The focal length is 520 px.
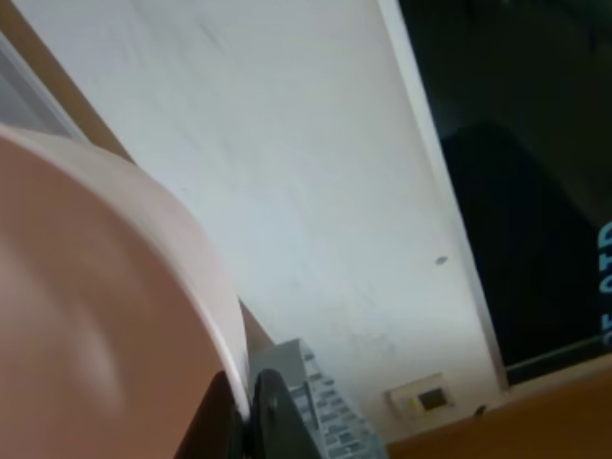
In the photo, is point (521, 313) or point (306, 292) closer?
point (306, 292)

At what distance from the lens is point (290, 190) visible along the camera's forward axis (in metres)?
0.757

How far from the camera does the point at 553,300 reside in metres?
1.061

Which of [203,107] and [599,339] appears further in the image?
[599,339]

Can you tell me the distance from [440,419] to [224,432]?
133.4 centimetres

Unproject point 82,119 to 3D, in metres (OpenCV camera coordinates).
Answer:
(-0.255, -0.125, 0.571)

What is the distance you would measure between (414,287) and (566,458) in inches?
22.57

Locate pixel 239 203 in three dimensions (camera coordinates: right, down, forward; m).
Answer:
(-0.098, -0.038, 0.752)

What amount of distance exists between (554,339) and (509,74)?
666mm

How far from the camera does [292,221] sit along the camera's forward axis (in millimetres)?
795

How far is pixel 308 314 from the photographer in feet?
3.113

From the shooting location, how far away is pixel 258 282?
86.8 centimetres

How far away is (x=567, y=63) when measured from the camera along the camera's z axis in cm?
71.8

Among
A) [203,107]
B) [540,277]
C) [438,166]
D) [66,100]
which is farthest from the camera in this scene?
[540,277]

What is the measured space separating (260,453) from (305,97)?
63.1 centimetres

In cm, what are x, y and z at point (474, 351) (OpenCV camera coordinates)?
(34.5, 25.3, 113.4)

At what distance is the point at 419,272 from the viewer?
935mm

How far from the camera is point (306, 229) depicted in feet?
2.670

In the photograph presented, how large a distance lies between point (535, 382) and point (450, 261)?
50.3 cm

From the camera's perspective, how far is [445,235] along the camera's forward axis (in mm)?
886

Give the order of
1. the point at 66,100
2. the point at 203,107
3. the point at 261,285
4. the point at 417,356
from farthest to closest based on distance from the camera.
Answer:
the point at 417,356, the point at 261,285, the point at 203,107, the point at 66,100

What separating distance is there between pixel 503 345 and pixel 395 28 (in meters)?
0.749

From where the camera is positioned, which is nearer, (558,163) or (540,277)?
(558,163)
